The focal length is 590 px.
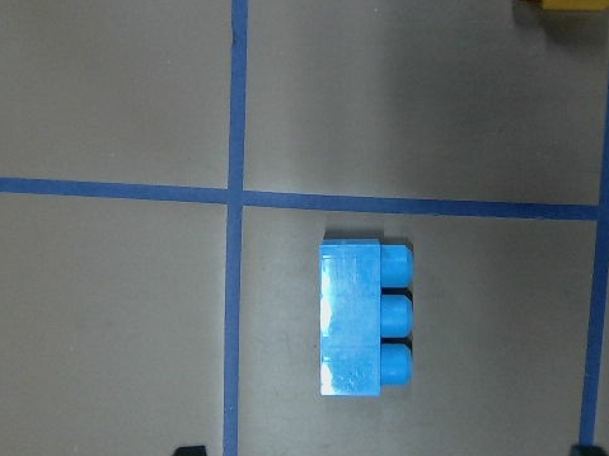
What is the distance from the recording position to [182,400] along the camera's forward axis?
0.409 m

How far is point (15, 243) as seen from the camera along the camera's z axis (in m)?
0.411

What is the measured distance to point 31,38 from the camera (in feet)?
1.302

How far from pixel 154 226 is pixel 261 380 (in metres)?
0.126

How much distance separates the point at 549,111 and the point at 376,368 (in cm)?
19.6

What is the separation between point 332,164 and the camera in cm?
38.4

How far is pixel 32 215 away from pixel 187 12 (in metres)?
0.169

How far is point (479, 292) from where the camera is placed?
1.250 feet

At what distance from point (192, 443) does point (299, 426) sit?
0.079 m

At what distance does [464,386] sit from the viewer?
0.388m

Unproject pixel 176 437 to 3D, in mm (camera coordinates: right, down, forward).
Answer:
(-89, 145, 412)

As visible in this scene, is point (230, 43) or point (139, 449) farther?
point (139, 449)

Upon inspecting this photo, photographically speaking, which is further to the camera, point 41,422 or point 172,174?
point 41,422

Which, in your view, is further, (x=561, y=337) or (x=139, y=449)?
(x=139, y=449)

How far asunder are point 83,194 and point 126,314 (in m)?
0.085

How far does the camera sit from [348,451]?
1.313 ft

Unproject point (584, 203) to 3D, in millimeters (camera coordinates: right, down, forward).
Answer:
(180, -16, 369)

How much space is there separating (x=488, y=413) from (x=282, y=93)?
0.253 metres

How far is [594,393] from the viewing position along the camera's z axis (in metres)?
0.379

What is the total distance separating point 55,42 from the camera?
0.395 metres

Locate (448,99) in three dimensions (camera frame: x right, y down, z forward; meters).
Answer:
(0.091, -0.082, 0.372)
